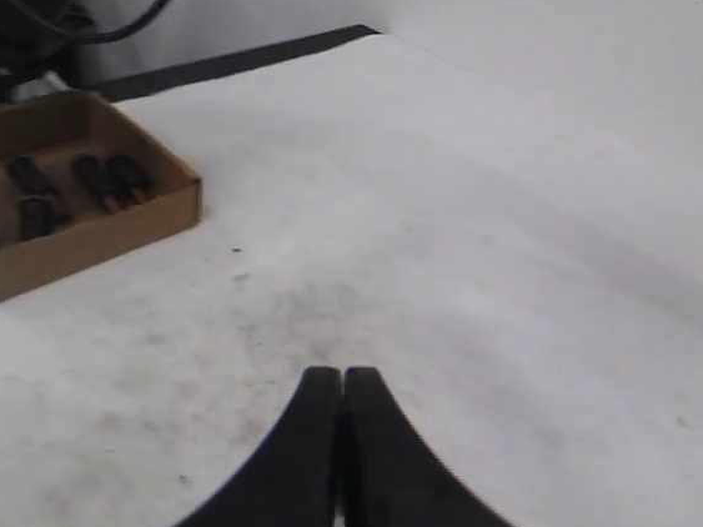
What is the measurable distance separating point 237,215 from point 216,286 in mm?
86

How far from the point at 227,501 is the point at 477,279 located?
16.19 inches

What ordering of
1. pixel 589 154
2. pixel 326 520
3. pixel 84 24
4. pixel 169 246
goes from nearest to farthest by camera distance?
pixel 326 520 < pixel 84 24 < pixel 169 246 < pixel 589 154

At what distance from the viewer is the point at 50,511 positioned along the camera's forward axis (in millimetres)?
283

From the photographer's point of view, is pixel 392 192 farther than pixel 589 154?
No

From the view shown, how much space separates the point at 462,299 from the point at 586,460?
13.4 centimetres

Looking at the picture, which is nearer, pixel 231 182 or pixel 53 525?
pixel 53 525

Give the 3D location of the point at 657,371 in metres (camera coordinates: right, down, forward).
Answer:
(0.204, 0.072, 0.422)

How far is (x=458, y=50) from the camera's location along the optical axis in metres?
0.795

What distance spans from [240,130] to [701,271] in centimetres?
42.4

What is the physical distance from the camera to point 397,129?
2.117ft

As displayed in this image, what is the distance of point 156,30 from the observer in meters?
1.173

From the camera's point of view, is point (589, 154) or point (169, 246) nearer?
point (169, 246)

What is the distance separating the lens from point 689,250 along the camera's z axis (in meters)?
0.551

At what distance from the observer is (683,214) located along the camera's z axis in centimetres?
59.9

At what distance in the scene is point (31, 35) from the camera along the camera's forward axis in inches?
12.55

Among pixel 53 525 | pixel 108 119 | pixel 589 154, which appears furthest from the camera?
pixel 589 154

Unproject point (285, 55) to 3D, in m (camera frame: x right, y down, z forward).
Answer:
(-0.081, -0.256, 0.753)

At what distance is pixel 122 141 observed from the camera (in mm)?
495

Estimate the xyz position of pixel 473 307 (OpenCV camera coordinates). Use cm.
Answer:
(8.7, 3.1, 44.1)

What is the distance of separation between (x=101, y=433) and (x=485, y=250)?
31.3 centimetres

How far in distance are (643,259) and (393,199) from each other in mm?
214

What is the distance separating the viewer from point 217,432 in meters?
0.328
